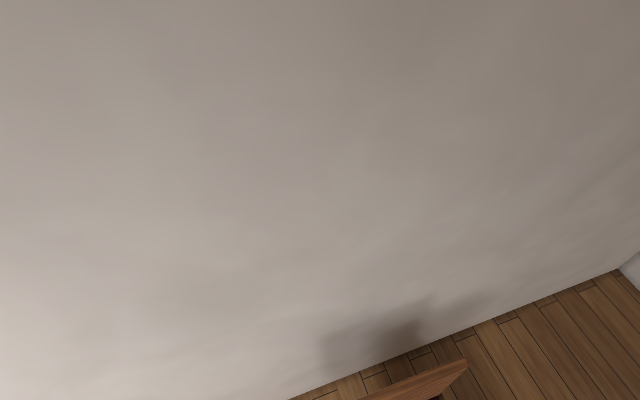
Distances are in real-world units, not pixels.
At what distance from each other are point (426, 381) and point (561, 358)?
1.339 meters

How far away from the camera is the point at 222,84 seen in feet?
1.576

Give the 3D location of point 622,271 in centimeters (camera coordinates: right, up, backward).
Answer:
(185.8, -43.9, -228.1)

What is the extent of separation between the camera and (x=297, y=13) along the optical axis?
44.4 centimetres

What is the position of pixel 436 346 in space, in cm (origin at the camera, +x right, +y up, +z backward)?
(64.9, -81.6, -206.8)

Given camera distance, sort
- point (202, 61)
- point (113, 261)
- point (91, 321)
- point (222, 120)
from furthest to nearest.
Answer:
point (91, 321)
point (113, 261)
point (222, 120)
point (202, 61)

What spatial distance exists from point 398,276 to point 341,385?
42.85 inches

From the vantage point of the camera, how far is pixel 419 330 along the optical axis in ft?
5.874

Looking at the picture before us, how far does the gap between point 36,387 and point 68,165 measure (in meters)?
0.759

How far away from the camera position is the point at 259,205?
68.7 centimetres

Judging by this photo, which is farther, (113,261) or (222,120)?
(113,261)

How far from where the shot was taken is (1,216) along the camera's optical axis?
51.6 cm

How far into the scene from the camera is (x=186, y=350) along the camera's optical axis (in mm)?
1055

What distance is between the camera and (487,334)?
6.877ft

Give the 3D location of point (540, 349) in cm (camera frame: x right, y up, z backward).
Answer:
(120.8, -81.9, -203.5)

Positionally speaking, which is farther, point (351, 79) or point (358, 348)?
point (358, 348)

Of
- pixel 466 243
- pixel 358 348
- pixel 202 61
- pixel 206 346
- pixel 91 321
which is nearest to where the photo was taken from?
pixel 202 61

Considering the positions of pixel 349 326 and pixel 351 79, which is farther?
pixel 349 326

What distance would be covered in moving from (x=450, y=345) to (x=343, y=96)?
1918 mm

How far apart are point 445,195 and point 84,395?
113.0 centimetres

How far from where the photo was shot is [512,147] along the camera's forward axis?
834 mm

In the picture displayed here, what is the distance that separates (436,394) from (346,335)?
424 mm

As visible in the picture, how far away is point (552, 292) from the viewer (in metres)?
2.188
